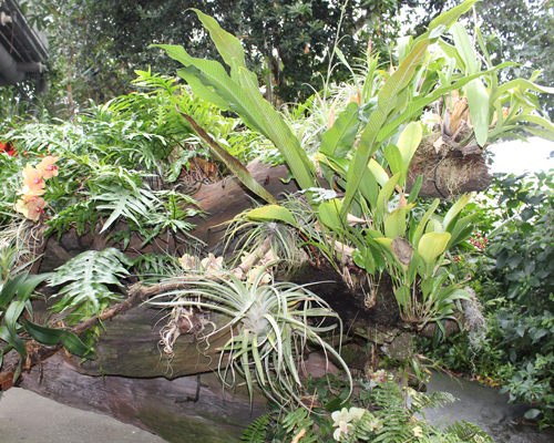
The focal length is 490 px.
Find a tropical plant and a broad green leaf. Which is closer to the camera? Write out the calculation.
Tropical plant: at (262, 328), depth ≈ 152.1 cm
Broad green leaf: at (386, 110), depth ≈ 137.5 cm
Depths: 137.5 < 152.1
Closer to the camera: broad green leaf
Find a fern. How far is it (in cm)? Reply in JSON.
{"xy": [89, 282], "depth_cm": 158.8}
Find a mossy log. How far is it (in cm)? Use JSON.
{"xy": [177, 379], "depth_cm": 194.8}
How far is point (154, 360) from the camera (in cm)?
162.2
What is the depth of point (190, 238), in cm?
191.3
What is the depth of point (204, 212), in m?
1.876
